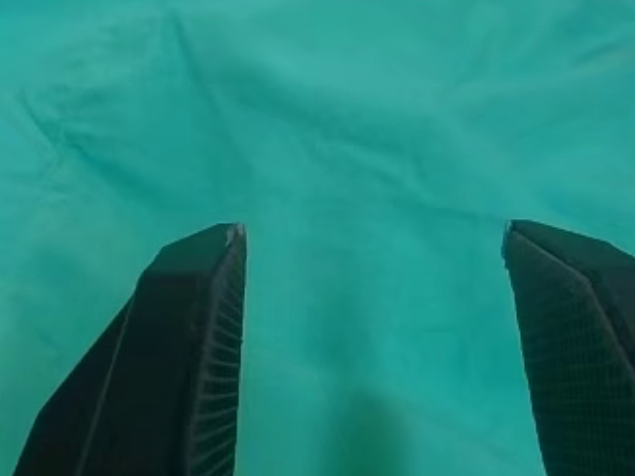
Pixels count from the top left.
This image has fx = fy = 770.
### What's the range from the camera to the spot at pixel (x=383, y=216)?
around 18.8 centimeters

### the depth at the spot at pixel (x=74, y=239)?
around 17.6 centimeters

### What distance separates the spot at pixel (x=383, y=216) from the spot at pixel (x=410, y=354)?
around 3.5 centimeters

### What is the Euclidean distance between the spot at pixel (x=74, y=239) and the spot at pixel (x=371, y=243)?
around 7.0 centimeters

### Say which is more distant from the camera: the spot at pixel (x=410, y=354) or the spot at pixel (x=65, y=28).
the spot at pixel (x=65, y=28)

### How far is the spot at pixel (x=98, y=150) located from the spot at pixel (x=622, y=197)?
around 13.7 centimeters

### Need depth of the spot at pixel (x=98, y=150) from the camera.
around 18.7 centimeters

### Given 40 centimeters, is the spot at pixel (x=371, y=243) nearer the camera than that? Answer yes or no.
yes

